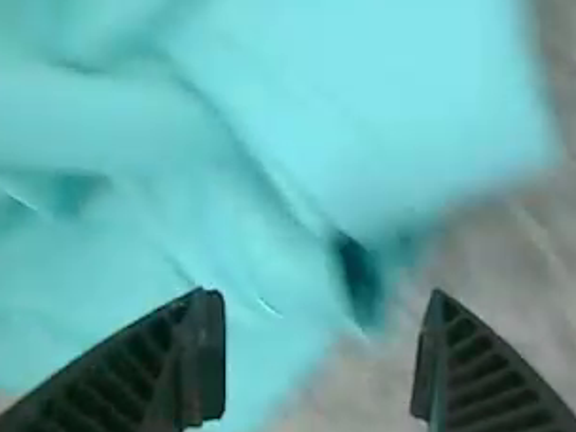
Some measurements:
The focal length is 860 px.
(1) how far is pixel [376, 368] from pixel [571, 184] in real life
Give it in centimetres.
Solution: 7 centimetres
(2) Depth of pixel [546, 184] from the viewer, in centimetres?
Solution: 23 centimetres
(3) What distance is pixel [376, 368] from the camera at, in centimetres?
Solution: 24 centimetres
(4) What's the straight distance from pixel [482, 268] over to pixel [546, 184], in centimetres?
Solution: 3 centimetres
